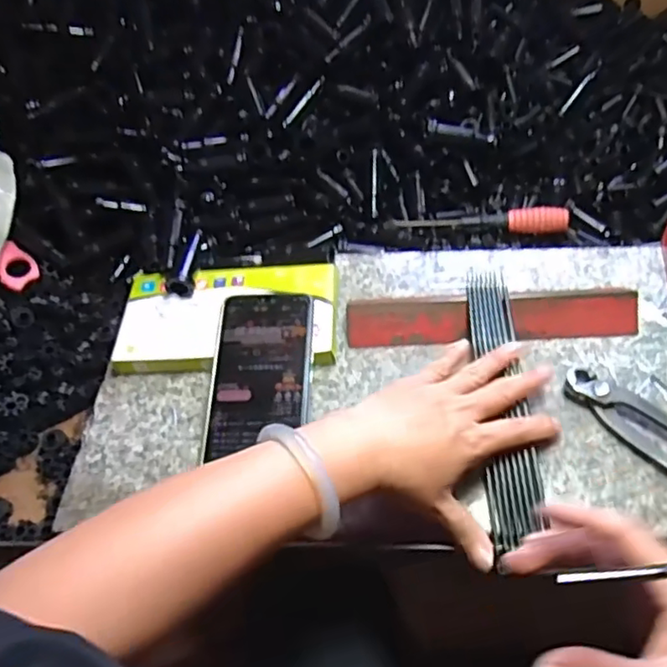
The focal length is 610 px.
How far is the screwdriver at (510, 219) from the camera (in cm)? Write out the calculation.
Opposite edges: (385, 222), (569, 222)
Actual span across the view ≈ 17.0 cm
Span in the image = 569 − 385 = 184 px
Distance = focal length × actual span ÷ span in the image = 610 × 17.0 ÷ 184 = 56.4 cm
